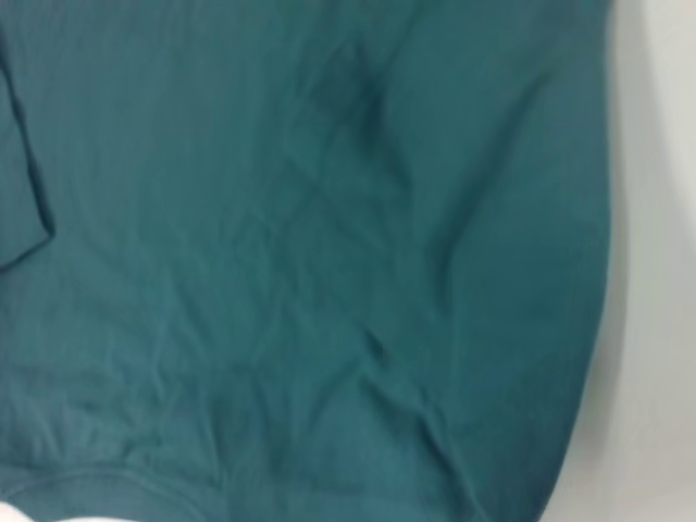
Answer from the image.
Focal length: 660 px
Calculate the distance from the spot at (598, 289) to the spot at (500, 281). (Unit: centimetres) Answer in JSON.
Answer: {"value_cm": 3.7}
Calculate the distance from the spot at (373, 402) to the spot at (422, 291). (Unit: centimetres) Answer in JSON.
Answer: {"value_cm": 5.3}
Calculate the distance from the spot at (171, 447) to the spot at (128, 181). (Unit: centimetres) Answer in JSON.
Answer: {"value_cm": 14.4}
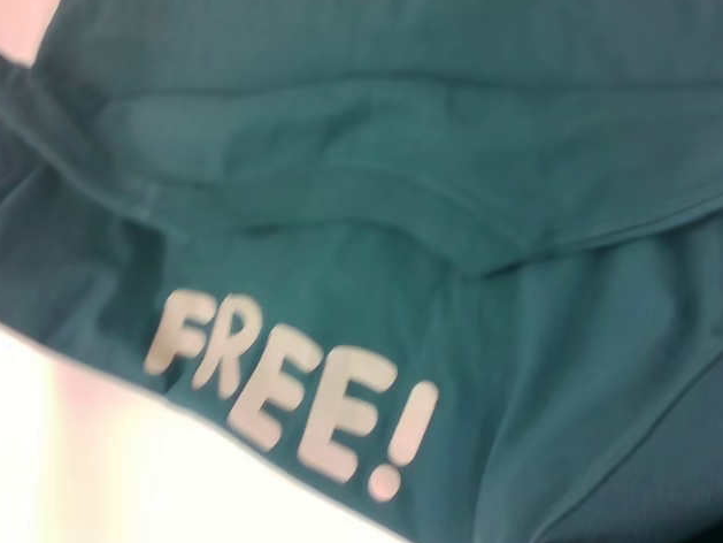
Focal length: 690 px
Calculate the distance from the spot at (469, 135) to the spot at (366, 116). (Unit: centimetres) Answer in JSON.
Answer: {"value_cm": 5.7}
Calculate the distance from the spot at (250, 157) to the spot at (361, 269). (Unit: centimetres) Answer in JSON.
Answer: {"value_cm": 8.9}
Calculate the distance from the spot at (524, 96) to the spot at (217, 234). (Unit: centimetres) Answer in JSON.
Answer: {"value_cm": 17.4}
